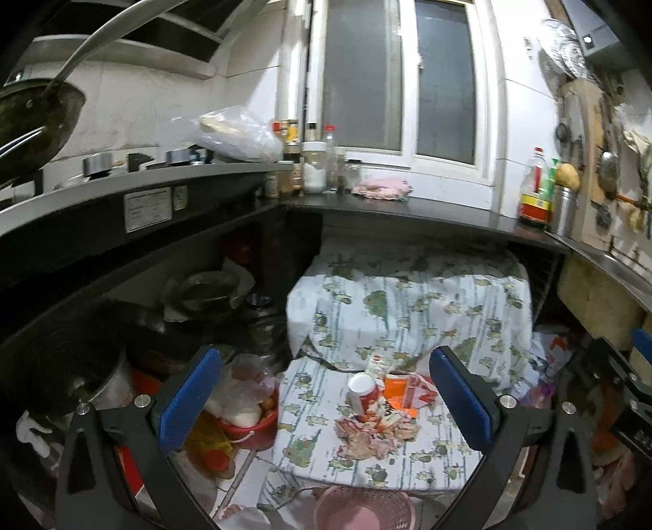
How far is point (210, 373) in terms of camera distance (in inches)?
3.83

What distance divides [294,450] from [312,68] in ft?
4.25

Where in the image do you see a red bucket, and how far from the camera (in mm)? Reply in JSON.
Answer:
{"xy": [250, 432], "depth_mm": 568}

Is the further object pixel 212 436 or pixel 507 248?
pixel 507 248

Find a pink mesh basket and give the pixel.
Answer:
(365, 508)

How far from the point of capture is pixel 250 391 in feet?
2.07

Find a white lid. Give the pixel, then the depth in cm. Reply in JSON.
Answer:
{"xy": [362, 390], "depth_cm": 51.3}

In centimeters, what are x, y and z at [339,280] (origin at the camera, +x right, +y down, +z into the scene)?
(3.8, 1.6, 71.3)

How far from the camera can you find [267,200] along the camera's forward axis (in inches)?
24.54

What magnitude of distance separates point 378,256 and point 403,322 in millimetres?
265

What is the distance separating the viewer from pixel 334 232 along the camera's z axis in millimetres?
942

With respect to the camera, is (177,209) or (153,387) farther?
(153,387)

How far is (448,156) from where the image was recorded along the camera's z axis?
0.88 m

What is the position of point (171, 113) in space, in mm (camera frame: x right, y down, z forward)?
(-525, -547, 599)

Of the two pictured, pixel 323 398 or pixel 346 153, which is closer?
pixel 323 398

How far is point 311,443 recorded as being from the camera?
1.556 feet

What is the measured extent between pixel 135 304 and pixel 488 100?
1.50 metres

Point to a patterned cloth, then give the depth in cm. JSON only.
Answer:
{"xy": [408, 310], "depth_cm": 65.1}

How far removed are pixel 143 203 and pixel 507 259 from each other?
0.84 meters

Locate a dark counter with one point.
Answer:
(408, 206)

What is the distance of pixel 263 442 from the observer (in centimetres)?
64.0

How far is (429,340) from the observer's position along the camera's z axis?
1.906 feet
